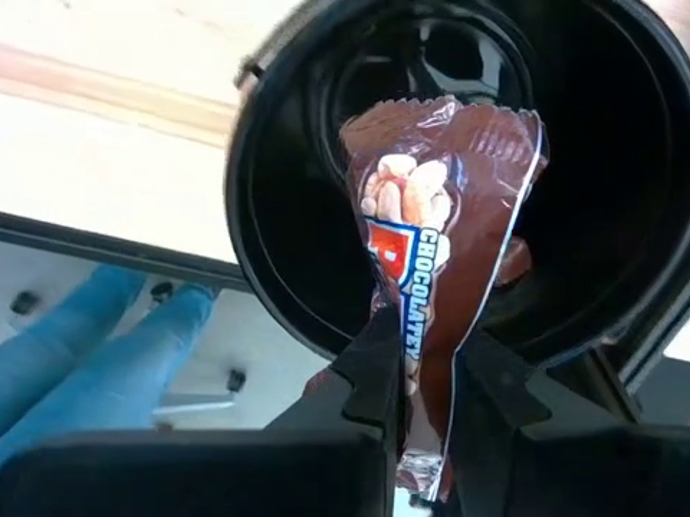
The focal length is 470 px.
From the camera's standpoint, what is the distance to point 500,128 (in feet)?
0.270

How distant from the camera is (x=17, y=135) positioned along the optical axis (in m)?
0.259

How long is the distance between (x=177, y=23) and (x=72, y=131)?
0.274ft

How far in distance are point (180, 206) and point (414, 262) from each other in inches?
8.68

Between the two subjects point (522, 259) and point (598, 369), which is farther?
point (598, 369)

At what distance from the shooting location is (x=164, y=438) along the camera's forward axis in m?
0.037

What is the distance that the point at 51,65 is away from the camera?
0.780 ft

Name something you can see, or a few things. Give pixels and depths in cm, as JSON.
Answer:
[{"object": "black bowl", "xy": [291, 187], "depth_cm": 18.3}, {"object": "dark brown wrapped candy", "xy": [427, 246], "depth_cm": 8.6}]

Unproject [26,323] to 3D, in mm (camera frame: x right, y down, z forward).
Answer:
(-889, 183, 1380)

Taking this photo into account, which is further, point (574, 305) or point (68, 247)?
point (68, 247)

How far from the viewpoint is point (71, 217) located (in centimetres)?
28.4

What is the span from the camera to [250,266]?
15.8 cm

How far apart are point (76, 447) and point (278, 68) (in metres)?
0.108

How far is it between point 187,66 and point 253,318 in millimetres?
1141

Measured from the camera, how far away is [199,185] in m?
0.269

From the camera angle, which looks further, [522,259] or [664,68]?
[522,259]

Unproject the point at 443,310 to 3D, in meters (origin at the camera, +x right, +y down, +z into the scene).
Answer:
(0.019, 0.010, 0.087)

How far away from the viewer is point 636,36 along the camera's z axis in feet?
0.388
